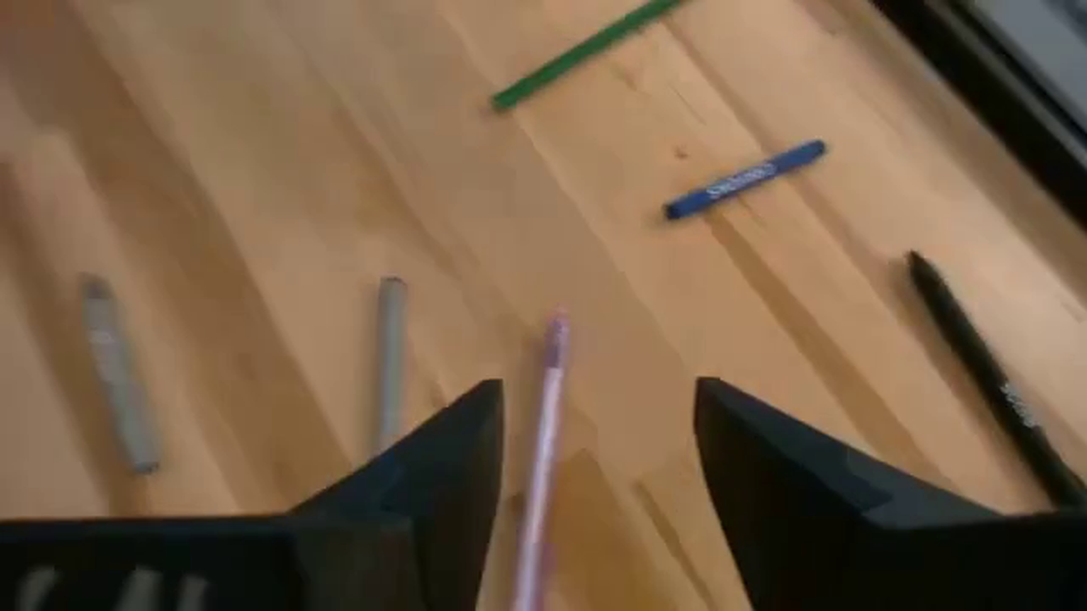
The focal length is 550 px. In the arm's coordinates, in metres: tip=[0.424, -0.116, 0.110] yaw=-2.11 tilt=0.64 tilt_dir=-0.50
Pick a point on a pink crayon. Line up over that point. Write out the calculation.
Pink crayon: at (542, 431)
Going straight down, the gripper lands at: (588, 433)
Error right in the image ≈ -0.019 m
Error up in the image ≈ 0.000 m
Image right, in the arm's axes = (cos(yaw), sin(yaw)) = (cos(-2.11), sin(-2.11)) = (-0.513, -0.858)
Image up, in the arm's axes = (-sin(yaw), cos(yaw)) = (0.858, -0.513)
Move = error right * image right + error up * image up = -0.019 * (-0.513, -0.858) + 0.000 * (0.858, -0.513) = (0.010, 0.016) m
Target = tip + move = (0.424, -0.116) + (0.010, 0.016) = (0.434, -0.100) m
Distance to move = sqrt(0.010^2 + 0.016^2) = 0.019 m
Already lined up (within 0.02 m)? 0.019 < 0.02, so yes
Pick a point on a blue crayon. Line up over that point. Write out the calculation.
Blue crayon: at (744, 179)
Going straight down, the gripper lands at: (588, 433)
Error right in the image ≈ 0.070 m
Error up in the image ≈ 0.109 m
Image right, in the arm's axes = (cos(yaw), sin(yaw)) = (cos(-2.11), sin(-2.11)) = (-0.513, -0.858)
Image up, in the arm's axes = (-sin(yaw), cos(yaw)) = (0.858, -0.513)
Move = error right * image right + error up * image up = 0.070 * (-0.513, -0.858) + 0.109 * (0.858, -0.513) = (0.058, -0.116) m
Target = tip + move = (0.424, -0.116) + (0.058, -0.116) = (0.482, -0.232) m
Distance to move = sqrt(0.058^2 + (-0.116)^2) = 0.130 m
Already lined up (within 0.02 m)? 0.130 >= 0.02, so no
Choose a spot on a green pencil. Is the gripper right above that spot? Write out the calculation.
Green pencil: at (585, 50)
Going straight down, the gripper lands at: (588, 433)
Error right in the image ≈ 0.001 m
Error up in the image ≈ 0.176 m
Image right, in the arm's axes = (cos(yaw), sin(yaw)) = (cos(-2.11), sin(-2.11)) = (-0.513, -0.858)
Image up, in the arm's axes = (-sin(yaw), cos(yaw)) = (0.858, -0.513)
Move = error right * image right + error up * image up = 0.001 * (-0.513, -0.858) + 0.176 * (0.858, -0.513) = (0.150, -0.091) m
Target = tip + move = (0.424, -0.116) + (0.150, -0.091) = (0.574, -0.207) m
Distance to move = sqrt(0.150^2 + (-0.091)^2) = 0.175 m
Lined up (within 0.02 m)? 0.175 >= 0.02, so no
